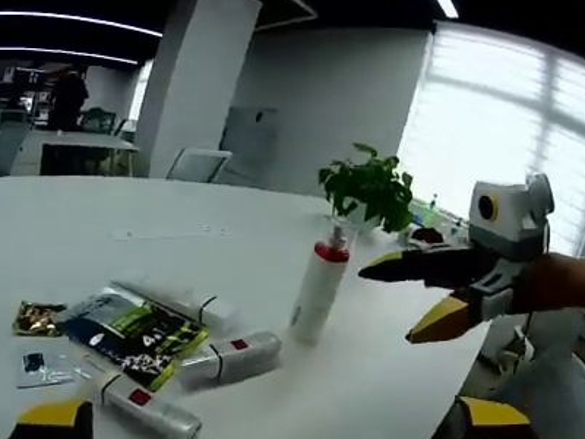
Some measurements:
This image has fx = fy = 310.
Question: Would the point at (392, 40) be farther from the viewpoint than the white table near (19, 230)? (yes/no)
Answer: yes

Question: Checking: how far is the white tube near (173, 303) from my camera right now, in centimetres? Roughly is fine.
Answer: roughly 36 centimetres

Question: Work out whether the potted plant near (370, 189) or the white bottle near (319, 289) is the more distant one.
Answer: the potted plant

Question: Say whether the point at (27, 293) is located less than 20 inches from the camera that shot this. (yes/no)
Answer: yes

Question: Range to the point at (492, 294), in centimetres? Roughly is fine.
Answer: roughly 20 centimetres

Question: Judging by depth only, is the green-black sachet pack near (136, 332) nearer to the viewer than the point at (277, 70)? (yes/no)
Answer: yes

